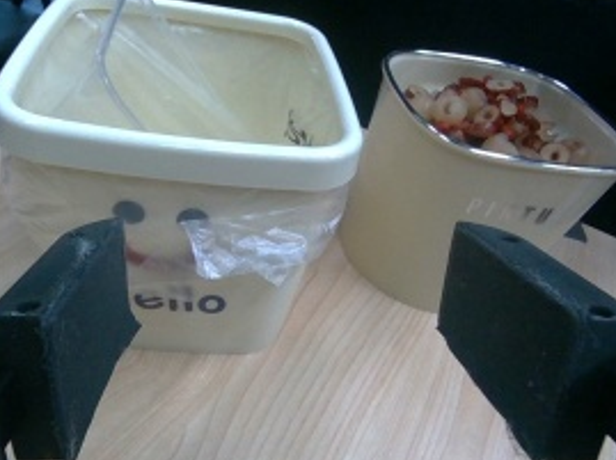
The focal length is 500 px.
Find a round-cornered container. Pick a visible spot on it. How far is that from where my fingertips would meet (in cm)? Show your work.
Where the fingertips would meet: at (285, 266), depth ≈ 11.2 cm
Round-cornered container: at (227, 204), depth ≈ 20.9 cm
Forward = object depth - fingertip depth = 20.9 - 11.2 = 9.7 cm
Right of the fingertips ≈ -1.5 cm
Down from the fingertips ≈ -2.0 cm
Straight-line distance = sqrt(forward^2 + right^2 + down^2) = sqrt(9.7^2 + (-1.5)^2 + (-2.0)^2) = 10.0 cm
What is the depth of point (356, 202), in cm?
35.1
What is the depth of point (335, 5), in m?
1.259
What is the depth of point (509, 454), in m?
0.273
